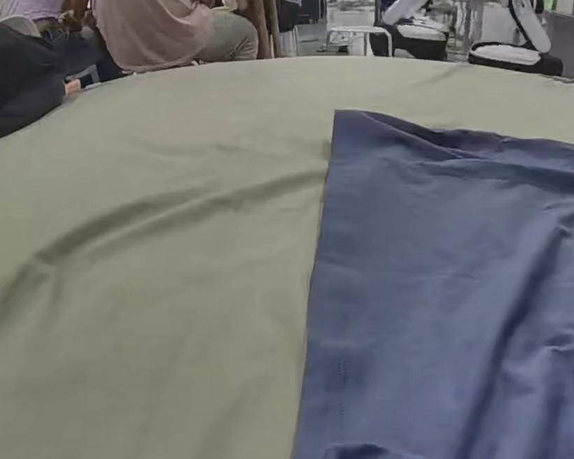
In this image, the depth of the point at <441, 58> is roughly 332.7 cm.
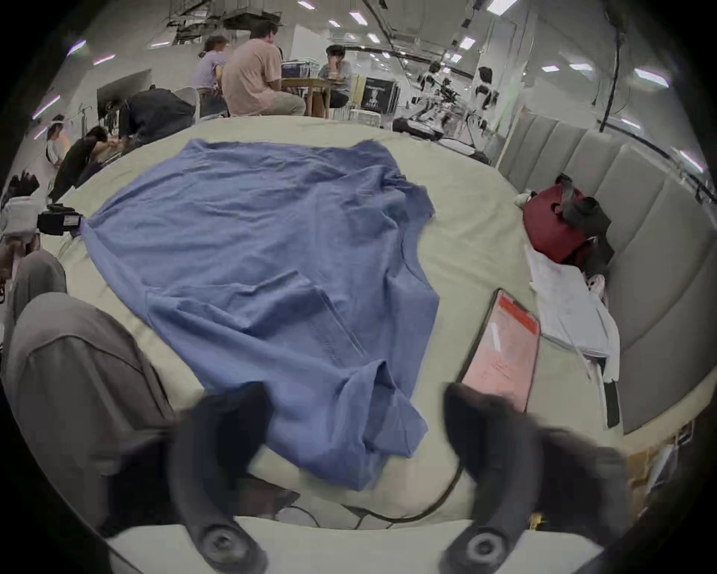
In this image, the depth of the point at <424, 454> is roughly 11.4 cm.
